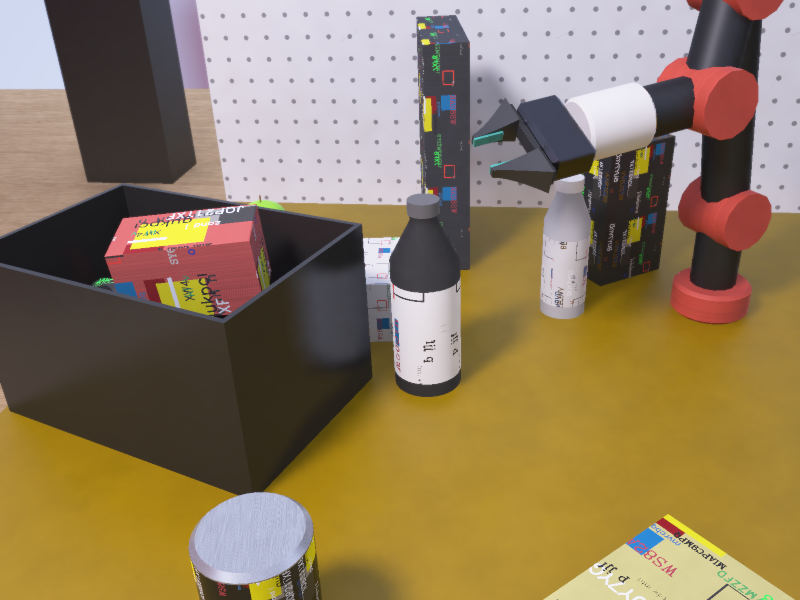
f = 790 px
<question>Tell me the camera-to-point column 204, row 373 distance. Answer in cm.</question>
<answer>Maybe 60.9 cm.</answer>
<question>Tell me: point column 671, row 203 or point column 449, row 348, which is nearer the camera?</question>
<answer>Looks like point column 449, row 348.</answer>
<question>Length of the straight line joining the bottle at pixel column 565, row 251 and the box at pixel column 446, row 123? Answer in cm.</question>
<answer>Roughly 21.1 cm.</answer>
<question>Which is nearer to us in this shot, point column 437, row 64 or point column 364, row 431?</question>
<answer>That would be point column 364, row 431.</answer>
